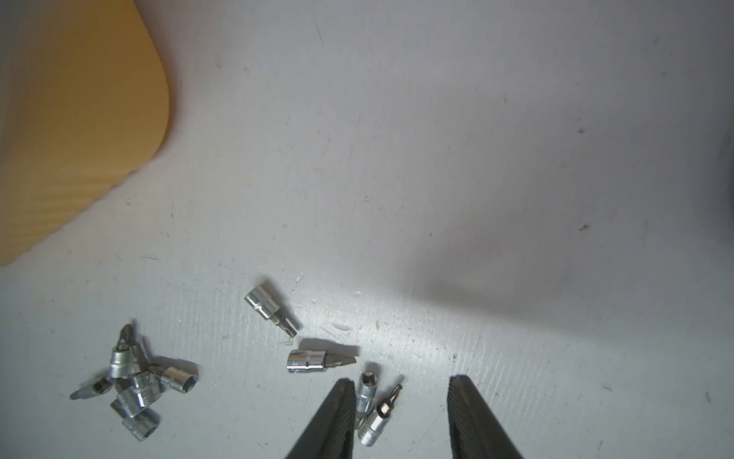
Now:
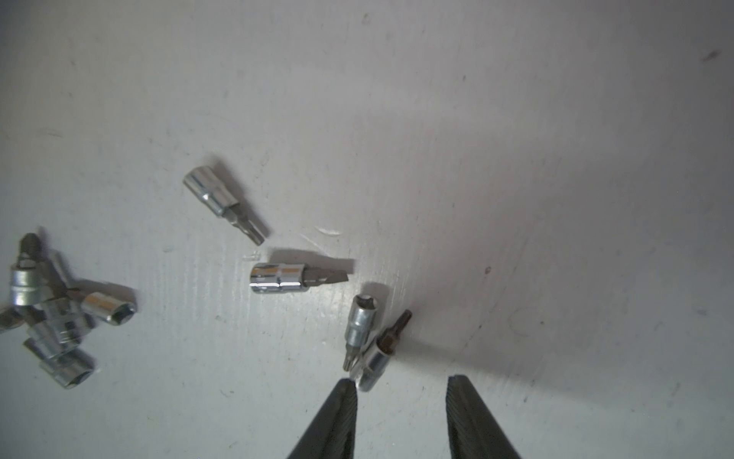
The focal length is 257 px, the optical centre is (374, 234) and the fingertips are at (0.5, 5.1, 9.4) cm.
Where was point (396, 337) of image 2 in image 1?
[391, 404]
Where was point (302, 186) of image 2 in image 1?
[324, 296]
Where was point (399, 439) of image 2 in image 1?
out of view
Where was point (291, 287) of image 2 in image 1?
[315, 369]
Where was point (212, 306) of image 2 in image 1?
[255, 377]
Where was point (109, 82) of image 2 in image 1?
[195, 228]
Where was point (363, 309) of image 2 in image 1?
[367, 385]
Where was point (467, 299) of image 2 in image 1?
[442, 376]
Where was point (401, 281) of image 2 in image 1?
[394, 362]
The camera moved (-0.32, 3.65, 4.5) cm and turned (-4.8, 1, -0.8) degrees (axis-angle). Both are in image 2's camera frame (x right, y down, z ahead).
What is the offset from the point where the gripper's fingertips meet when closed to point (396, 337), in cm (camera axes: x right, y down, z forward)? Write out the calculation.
Match in image 1: (391, 404)
Lens distortion: small, but non-square pixels can throw off triangulation
Estimated depth ~ 10.3 cm
Right of the camera ~ 0.9 cm
Down from the camera ~ 3.8 cm
Offset = (right, down, depth) - fingertips = (0.9, 3.8, 10.3) - (0.5, 5.1, 9.4) = (0.4, -1.3, 0.9) cm
Between the fingers? maybe
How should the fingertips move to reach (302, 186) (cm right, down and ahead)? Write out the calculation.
Match in image 1: (324, 296)
Lens distortion: small, but non-square pixels can throw off triangulation
Estimated depth ~ 9.8 cm
Right of the camera = (x - centre x) * depth / focal length = (302 - 374) * 9.8 / 257 = -2.7 cm
Down from the camera = (y - centre y) * depth / focal length = (186 - 234) * 9.8 / 257 = -1.8 cm
Offset = (right, down, depth) - fingertips = (-2.7, -1.8, 9.8) - (0.5, 5.1, 9.4) = (-3.2, -6.9, 0.4) cm
Between the fingers? no
